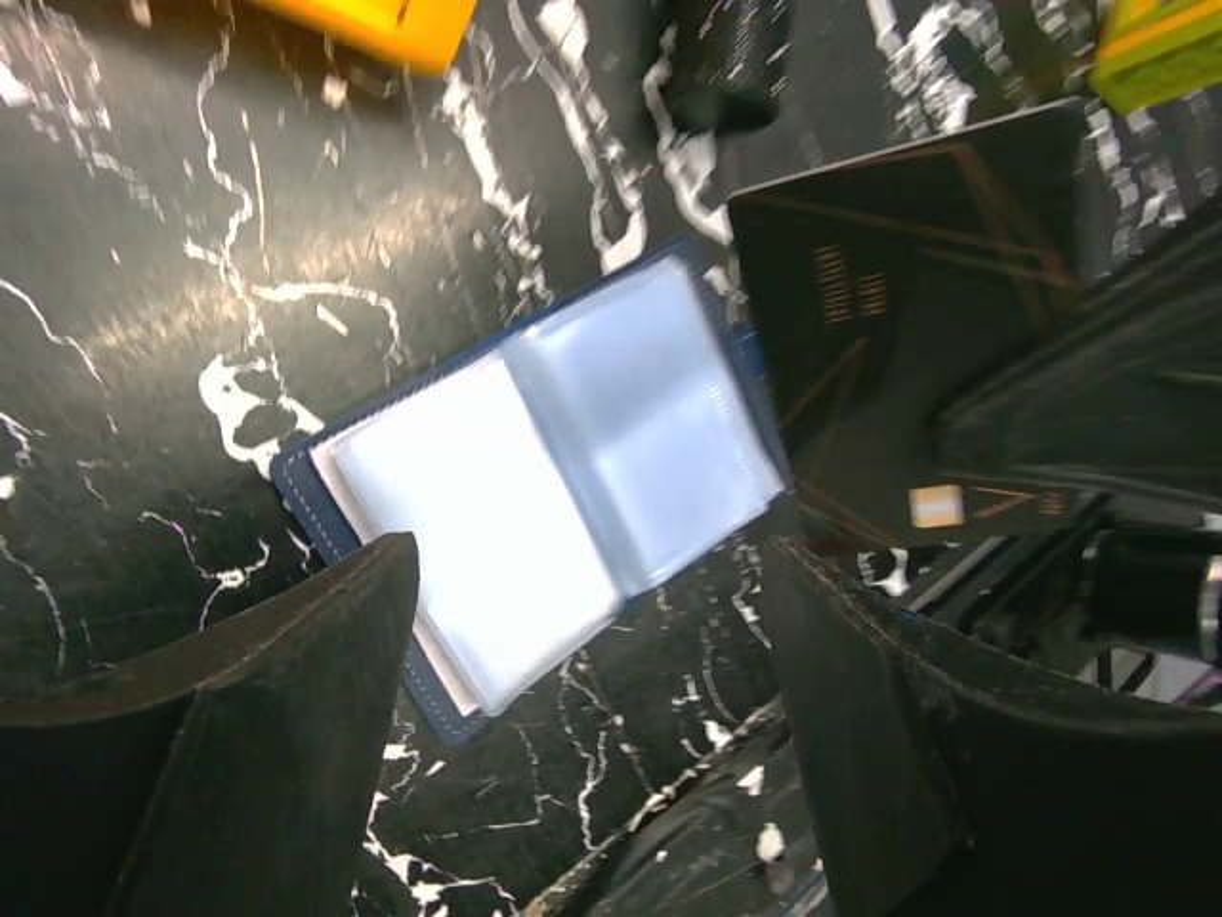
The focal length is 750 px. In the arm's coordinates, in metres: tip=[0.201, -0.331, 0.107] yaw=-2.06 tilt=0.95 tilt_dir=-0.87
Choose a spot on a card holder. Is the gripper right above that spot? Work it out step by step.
Card holder: pixel (554, 362)
Spot straight below the gripper: (462, 521)
Gap right in the picture: about 0.031 m
Gap up in the picture: about 0.048 m
Picture right, in the arm's axes = (cos(yaw), sin(yaw)) = (cos(-2.06), sin(-2.06)) = (-0.470, -0.883)
Picture up, in the arm's axes = (-sin(yaw), cos(yaw)) = (0.883, -0.470)
Move = gap right * picture right + gap up * picture up = 0.031 * (-0.470, -0.883) + 0.048 * (0.883, -0.470) = (0.028, -0.050) m
Target = tip + move = (0.201, -0.331) + (0.028, -0.050) = (0.229, -0.381) m
Length of the move = sqrt(0.028^2 + (-0.050)^2) = 0.057 m
Lined up (within 0.02 m)? 0.057 >= 0.02, so no
